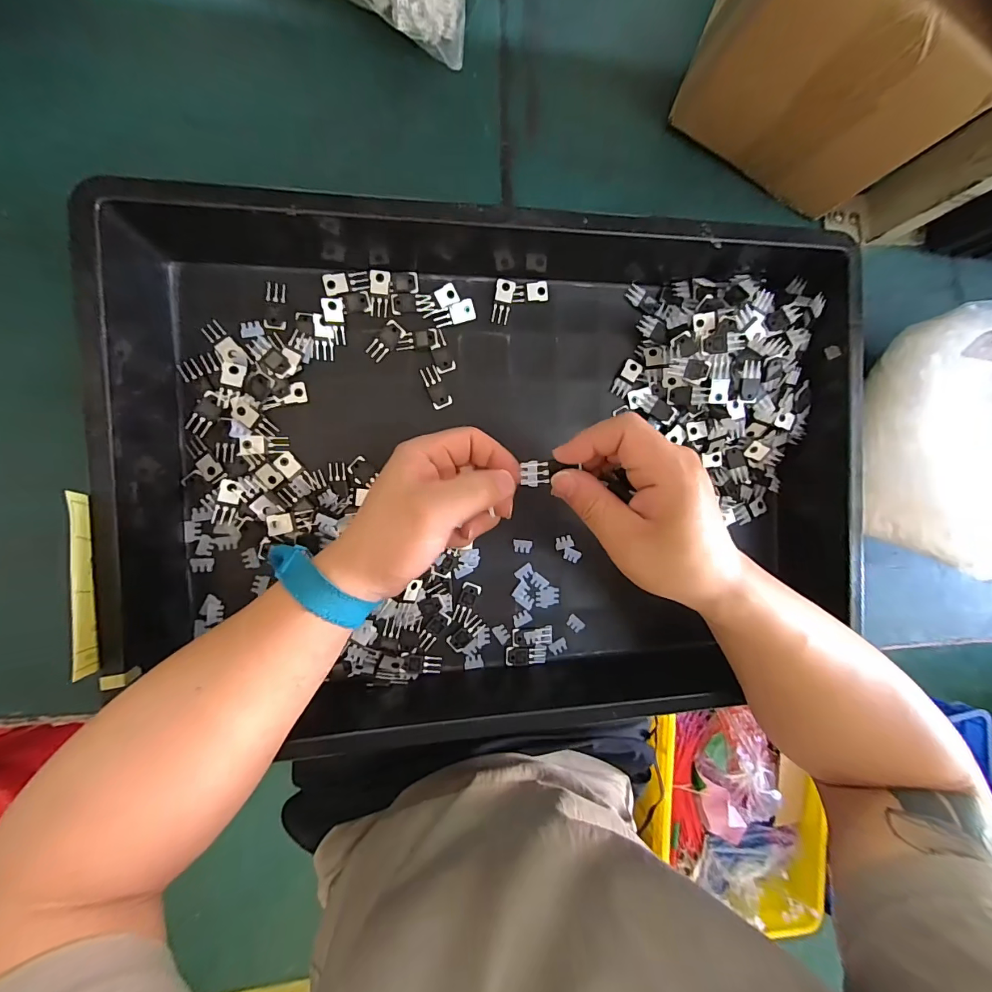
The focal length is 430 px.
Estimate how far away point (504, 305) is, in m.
0.359
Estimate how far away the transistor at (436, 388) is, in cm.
35.7
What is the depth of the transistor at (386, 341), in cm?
35.0
